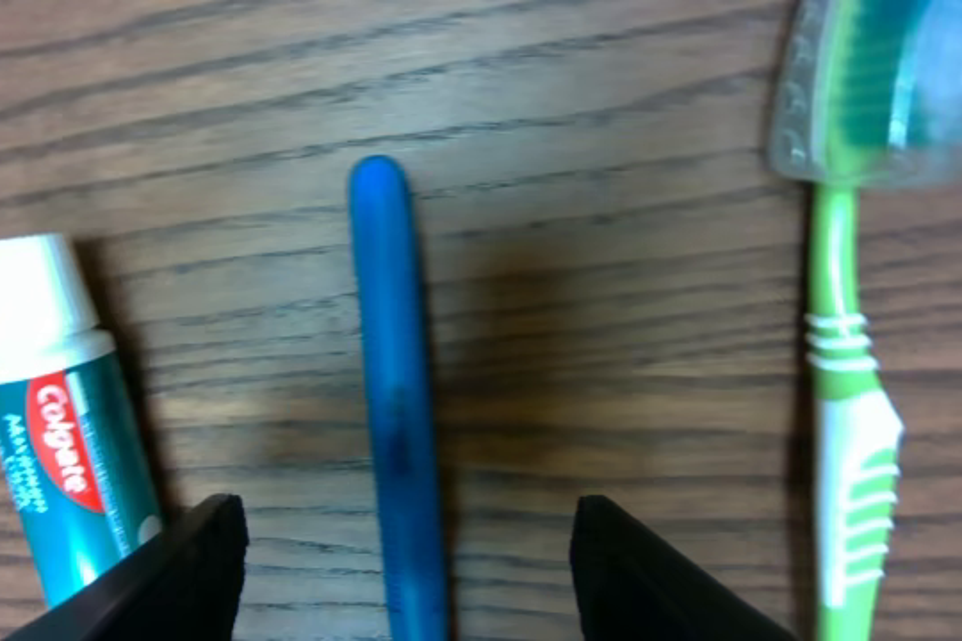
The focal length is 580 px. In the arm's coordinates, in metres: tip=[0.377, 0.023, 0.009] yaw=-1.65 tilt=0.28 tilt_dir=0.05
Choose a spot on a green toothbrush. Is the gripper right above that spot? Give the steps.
Green toothbrush: at (841, 357)
Going straight down, the gripper lands at: (399, 511)
Error right in the picture ~ 0.073 m
Error up in the picture ~ 0.028 m
Picture right, in the arm's axes = (cos(yaw), sin(yaw)) = (cos(-1.65), sin(-1.65)) = (-0.079, -0.997)
Picture up, in the arm's axes = (-sin(yaw), cos(yaw)) = (0.997, -0.079)
Move = error right * picture right + error up * picture up = 0.073 * (-0.079, -0.997) + 0.028 * (0.997, -0.079) = (0.022, -0.075) m
Goal = tip + move = (0.377, 0.023) + (0.022, -0.075) = (0.399, -0.052) m
Length of the move = sqrt(0.022**2 + (-0.075)**2) = 0.078 m
Lined up (within 0.02 m)? 0.078 >= 0.02, so no
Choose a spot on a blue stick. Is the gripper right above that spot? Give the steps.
Blue stick: at (391, 357)
Going straight down, the gripper lands at: (399, 511)
Error right in the picture ~ -0.002 m
Error up in the picture ~ 0.027 m
Picture right, in the arm's axes = (cos(yaw), sin(yaw)) = (cos(-1.65), sin(-1.65)) = (-0.079, -0.997)
Picture up, in the arm's axes = (-sin(yaw), cos(yaw)) = (0.997, -0.079)
Move = error right * picture right + error up * picture up = -0.002 * (-0.079, -0.997) + 0.027 * (0.997, -0.079) = (0.027, 0.000) m
Goal = tip + move = (0.377, 0.023) + (0.027, 0.000) = (0.404, 0.023) m
Length of the move = sqrt(0.027**2 + 0.000**2) = 0.027 m
Lined up (within 0.02 m)? 0.027 >= 0.02, so no
